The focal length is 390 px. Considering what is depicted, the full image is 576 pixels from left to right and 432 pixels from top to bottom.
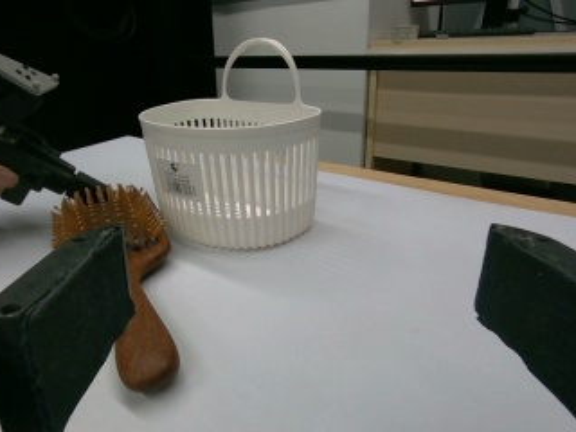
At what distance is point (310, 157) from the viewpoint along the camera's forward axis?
316 mm

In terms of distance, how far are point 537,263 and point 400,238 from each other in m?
0.262

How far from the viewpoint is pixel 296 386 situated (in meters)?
0.195

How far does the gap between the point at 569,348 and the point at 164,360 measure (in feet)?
0.547

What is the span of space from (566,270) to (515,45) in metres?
1.323

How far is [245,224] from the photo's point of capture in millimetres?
307

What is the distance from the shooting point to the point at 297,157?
11.89 inches

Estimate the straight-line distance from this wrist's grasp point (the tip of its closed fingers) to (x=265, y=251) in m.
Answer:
0.208

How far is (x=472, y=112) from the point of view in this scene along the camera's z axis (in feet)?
4.304

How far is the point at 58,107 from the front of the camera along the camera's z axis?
1009mm

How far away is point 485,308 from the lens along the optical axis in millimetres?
93

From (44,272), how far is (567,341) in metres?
0.094

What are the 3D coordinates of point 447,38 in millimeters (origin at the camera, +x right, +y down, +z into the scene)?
(563, -629, 1409)

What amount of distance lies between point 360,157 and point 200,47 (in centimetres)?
72.9

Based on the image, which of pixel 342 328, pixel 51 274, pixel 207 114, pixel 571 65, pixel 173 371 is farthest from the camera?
pixel 571 65

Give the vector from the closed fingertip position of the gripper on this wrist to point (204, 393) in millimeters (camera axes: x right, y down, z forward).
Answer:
(-44, 81, 77)

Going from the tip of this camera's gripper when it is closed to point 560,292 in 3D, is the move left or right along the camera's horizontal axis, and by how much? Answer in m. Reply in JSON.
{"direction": "right", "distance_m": 0.046}

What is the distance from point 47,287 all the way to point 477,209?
0.392m

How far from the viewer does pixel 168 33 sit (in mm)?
1234

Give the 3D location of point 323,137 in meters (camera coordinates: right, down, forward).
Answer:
(0.144, -0.326, 1.637)

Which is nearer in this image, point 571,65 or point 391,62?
point 571,65

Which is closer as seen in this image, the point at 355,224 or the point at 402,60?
the point at 355,224

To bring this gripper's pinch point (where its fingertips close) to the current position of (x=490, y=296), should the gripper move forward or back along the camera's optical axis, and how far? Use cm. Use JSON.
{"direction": "back", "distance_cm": 2.2}

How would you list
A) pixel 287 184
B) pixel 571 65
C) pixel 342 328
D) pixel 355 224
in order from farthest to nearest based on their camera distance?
pixel 571 65, pixel 355 224, pixel 287 184, pixel 342 328

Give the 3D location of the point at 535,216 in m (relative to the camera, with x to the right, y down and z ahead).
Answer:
(0.224, 0.001, 0.366)

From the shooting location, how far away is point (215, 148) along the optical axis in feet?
0.906

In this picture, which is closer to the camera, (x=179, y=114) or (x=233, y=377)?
(x=233, y=377)
